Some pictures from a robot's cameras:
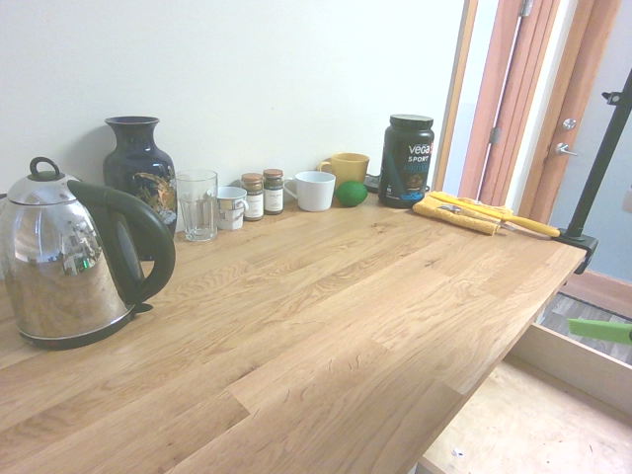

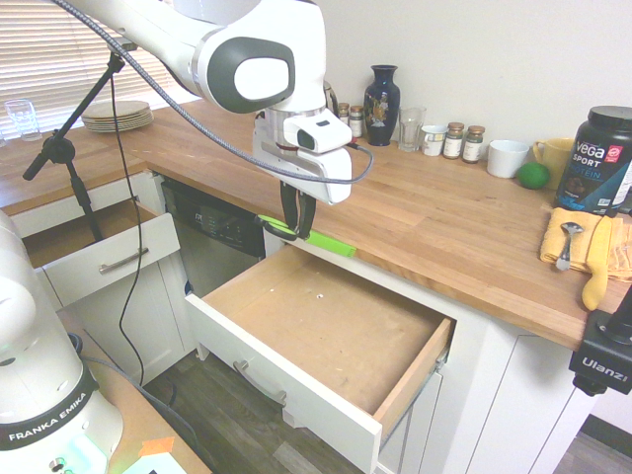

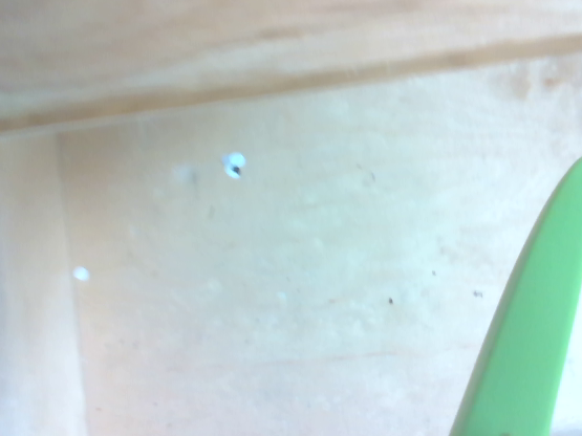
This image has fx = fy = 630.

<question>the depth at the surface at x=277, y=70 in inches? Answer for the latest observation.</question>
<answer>approx. 9.3 inches</answer>
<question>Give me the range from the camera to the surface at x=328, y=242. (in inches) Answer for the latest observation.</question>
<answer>approx. 16.4 inches</answer>
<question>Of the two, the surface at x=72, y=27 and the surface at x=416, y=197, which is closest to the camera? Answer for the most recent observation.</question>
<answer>the surface at x=72, y=27</answer>
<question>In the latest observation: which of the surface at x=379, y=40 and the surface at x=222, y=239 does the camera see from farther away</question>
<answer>the surface at x=222, y=239</answer>
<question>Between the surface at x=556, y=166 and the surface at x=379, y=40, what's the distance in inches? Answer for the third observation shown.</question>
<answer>approx. 8.9 inches</answer>
